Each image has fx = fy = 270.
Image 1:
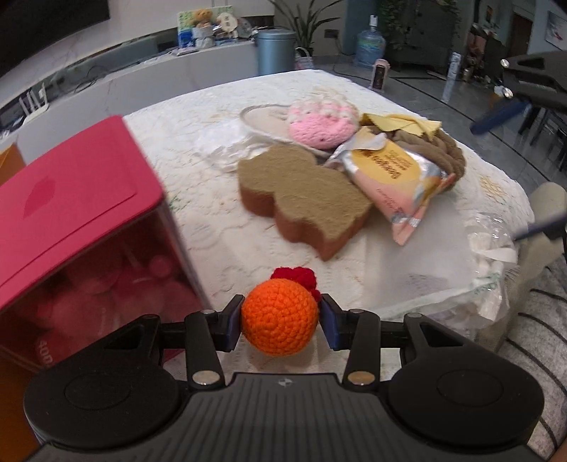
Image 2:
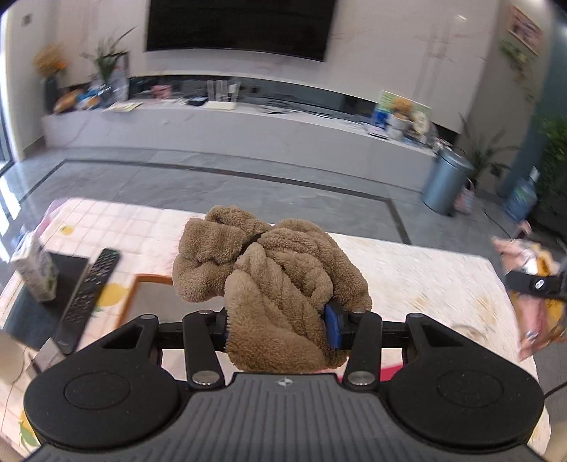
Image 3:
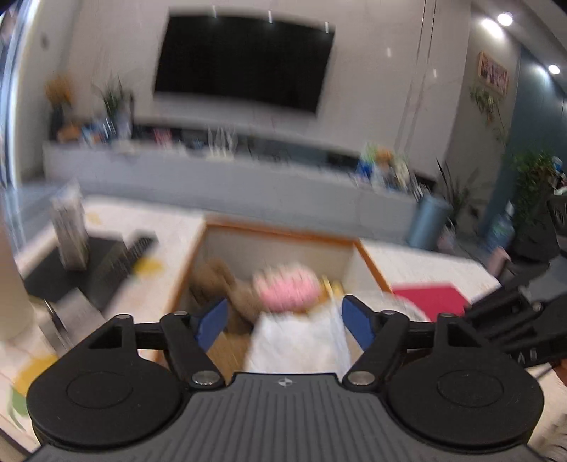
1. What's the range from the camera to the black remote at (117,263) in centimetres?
39.0
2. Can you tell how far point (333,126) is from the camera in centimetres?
186.5
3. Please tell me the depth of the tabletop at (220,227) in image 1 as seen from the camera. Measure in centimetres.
23.2
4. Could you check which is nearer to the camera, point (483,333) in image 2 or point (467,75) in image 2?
point (483,333) in image 2
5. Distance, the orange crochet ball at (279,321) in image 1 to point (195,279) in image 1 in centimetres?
5.6
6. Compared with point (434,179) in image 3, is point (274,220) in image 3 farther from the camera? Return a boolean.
False
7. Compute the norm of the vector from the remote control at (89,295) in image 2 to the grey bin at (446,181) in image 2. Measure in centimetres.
188.1
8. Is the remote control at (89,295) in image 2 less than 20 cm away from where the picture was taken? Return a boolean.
False
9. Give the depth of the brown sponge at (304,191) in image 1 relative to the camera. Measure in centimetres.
21.7
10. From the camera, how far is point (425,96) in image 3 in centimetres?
172.9
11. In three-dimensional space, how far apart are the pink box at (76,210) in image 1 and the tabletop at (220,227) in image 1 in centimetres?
15.4
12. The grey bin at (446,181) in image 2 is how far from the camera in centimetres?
150.5
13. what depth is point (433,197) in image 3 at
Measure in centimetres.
169.2
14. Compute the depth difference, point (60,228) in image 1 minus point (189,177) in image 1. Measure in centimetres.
-20.3
